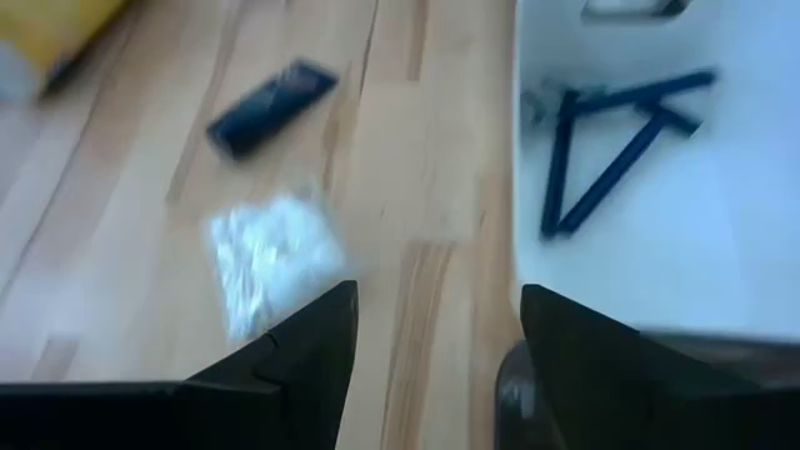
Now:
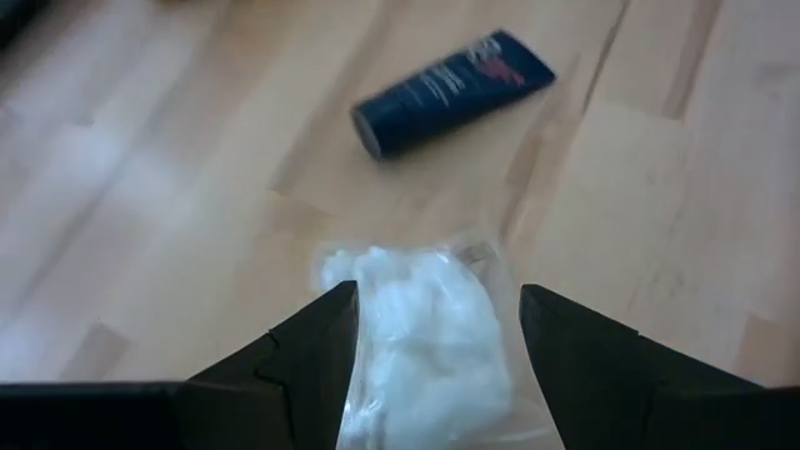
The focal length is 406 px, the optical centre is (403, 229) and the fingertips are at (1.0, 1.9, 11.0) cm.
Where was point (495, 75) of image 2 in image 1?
[297, 87]
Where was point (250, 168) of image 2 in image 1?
[146, 191]
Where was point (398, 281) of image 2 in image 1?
[259, 221]
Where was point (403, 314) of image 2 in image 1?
[264, 236]
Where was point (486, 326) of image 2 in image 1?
[314, 225]
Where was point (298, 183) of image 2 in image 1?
[183, 190]
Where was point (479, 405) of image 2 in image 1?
[316, 263]
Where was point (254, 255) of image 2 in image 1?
[163, 246]
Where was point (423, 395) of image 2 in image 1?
[283, 272]
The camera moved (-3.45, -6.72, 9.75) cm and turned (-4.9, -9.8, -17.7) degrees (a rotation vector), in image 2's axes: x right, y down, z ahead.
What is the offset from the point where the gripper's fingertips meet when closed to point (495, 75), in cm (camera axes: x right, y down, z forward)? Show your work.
Match in image 1: (297, 87)
Lens distortion: small
With the camera's turn undone = (297, 87) rotated by (4.9, 9.8, 17.7) degrees = (419, 35)
Disparity in x = 419 - 495 = -76 px
Pixels from centre = 419 - 403 = 16 px
Depth = (focal length * move right - pixels from centre * move ahead) / disparity = (406 * (-3.45) - 16 * 9.75) / (-76) = (-1400.7 - 156) / (-76) = -1556.7 / (-76) = 20.5 cm
Right of the camera = (x - centre x) * depth / focal length = (495 - 403) * 20.5 / 406 = 4.6 cm
Down from the camera = (y - centre y) * depth / focal length = (75 - 229) * 20.5 / 406 = -7.8 cm
From the fingertips = (right, down, depth) - fingertips = (4.6, -7.8, 20.5) - (1.0, 1.9, 11.0) = (3.6, -9.7, 9.5) cm
Between the fingers? no
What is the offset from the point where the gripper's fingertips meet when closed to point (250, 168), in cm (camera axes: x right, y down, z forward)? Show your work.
Match in image 1: (146, 191)
Lens distortion: small
With the camera's turn undone = (146, 191) rotated by (4.9, 9.8, 17.7) degrees = (256, 99)
Disparity in y = 99 - 168 = -69 px
Pixels from centre = 99 - 229 = -130 px
Depth = (focal length * move down - pixels from centre * move ahead) / disparity = (406 * (-6.72) - (-130) * 9.75) / (-69) = (-2728.32 - (-1267.5)) / (-69) = -1460.82 / (-69) = 21.2 cm
Right of the camera = (x - centre x) * depth / focal length = (250 - 403) * 21.2 / 406 = -8.0 cm
Down from the camera = (y - centre y) * depth / focal length = (168 - 229) * 21.2 / 406 = -3.2 cm
From the fingertips = (right, down, depth) - fingertips = (-8.0, -3.2, 21.2) - (1.0, 1.9, 11.0) = (-9.0, -5.1, 10.2) cm
Between the fingers? no
